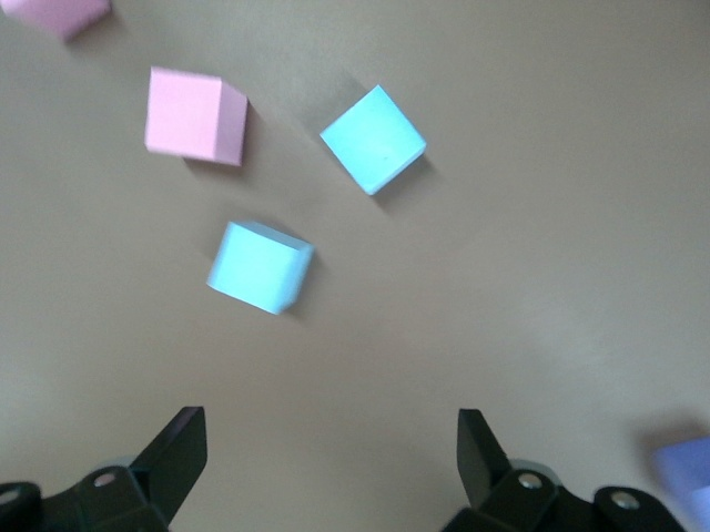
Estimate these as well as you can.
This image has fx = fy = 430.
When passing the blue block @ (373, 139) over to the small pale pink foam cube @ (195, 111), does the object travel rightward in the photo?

no

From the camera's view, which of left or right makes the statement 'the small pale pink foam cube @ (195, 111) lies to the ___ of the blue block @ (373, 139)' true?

left

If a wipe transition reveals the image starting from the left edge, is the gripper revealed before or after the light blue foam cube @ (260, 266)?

after

